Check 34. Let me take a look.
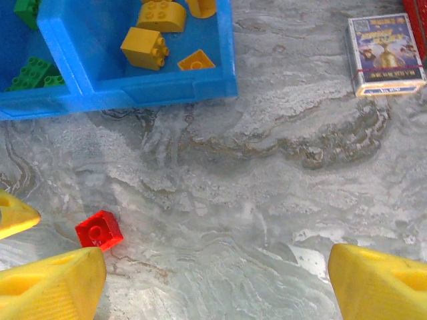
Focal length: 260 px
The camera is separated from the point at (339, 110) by 27.2 cm.
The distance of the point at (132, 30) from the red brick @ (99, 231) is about 22.7 cm.
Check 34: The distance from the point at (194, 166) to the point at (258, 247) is 10.3 cm.
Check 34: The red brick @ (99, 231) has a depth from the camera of 24.8 cm.
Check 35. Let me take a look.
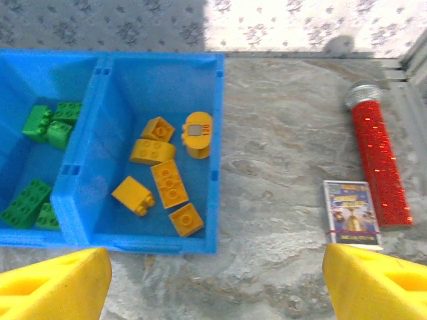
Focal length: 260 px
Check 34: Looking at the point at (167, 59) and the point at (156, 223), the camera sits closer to the point at (156, 223).
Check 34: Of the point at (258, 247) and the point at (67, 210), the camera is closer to the point at (258, 247).
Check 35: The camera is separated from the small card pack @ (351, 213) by 33.5 cm.
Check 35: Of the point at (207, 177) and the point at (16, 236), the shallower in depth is the point at (16, 236).
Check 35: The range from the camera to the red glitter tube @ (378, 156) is 35.2 cm.
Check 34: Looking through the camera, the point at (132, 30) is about 30.2 cm away.
